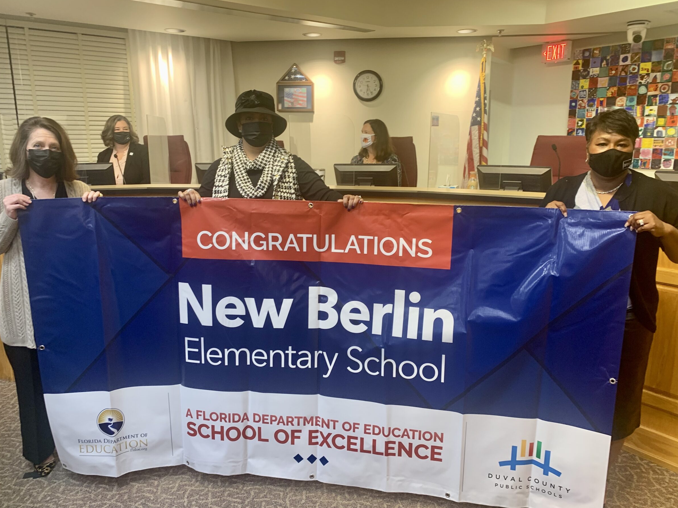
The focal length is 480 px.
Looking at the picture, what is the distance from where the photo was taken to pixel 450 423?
176cm

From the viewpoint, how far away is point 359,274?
1.79m

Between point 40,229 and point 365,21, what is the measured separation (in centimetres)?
510

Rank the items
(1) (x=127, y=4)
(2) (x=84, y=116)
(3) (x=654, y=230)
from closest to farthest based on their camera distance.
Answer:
1. (3) (x=654, y=230)
2. (1) (x=127, y=4)
3. (2) (x=84, y=116)

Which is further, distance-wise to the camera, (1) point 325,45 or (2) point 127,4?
(1) point 325,45

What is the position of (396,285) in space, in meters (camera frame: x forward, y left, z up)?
(1.77, -0.21, -0.11)

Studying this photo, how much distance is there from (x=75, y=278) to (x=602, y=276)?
1899mm

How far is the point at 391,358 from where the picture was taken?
179 centimetres

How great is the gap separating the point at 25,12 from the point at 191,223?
5127 mm

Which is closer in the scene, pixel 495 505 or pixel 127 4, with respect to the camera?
pixel 495 505

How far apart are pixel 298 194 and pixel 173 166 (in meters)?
3.14

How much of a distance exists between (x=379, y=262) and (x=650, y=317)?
96cm

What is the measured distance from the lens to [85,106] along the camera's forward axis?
625cm

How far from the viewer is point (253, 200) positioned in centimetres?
182

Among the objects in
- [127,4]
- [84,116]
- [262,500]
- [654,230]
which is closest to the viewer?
[654,230]

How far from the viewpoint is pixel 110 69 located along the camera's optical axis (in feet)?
20.9

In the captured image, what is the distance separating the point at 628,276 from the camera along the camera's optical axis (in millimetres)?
1567

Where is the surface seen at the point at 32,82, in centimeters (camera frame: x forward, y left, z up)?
(586, 372, 208)

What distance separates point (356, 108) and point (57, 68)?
12.8 ft

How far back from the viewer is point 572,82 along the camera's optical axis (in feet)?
20.9

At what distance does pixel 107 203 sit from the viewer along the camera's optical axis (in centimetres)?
184

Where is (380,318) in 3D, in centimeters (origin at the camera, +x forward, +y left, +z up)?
(179, -15, -24)

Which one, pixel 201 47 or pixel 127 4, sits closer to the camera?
pixel 127 4
